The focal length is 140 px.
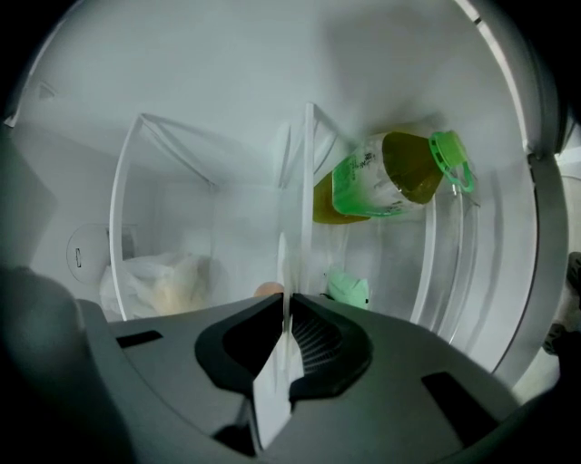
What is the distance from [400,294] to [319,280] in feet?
0.823

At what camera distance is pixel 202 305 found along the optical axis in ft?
0.997

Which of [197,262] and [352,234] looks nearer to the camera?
[197,262]

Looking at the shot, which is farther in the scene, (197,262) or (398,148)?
(197,262)

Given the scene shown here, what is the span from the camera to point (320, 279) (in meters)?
0.395

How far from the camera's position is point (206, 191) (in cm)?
35.6

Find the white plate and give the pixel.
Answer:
(283,257)

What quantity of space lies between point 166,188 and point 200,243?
20.7 centimetres

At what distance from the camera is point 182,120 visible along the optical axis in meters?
0.114

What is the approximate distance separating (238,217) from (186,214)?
161 millimetres

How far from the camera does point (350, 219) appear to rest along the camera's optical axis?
26.8 cm

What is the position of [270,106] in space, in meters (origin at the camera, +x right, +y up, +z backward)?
(-0.021, 0.129, -0.114)

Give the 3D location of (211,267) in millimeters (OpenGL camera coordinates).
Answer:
(-230, -112, -358)

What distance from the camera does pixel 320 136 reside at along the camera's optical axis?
157 mm

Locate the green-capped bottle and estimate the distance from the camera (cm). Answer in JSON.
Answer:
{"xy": [392, 177], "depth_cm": 10.7}

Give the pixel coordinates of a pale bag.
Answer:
[159, 285]

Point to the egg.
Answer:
(266, 288)

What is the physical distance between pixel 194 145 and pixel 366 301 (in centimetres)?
41.4

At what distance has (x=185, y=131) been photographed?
5.35 inches

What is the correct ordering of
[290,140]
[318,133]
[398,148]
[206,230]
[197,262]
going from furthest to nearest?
[206,230] > [197,262] > [290,140] > [318,133] > [398,148]

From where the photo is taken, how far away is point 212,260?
1.181ft
